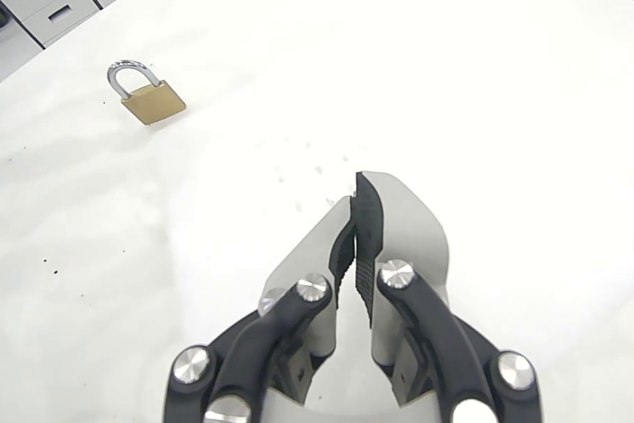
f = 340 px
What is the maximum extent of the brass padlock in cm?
6.2
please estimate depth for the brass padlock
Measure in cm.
30.5
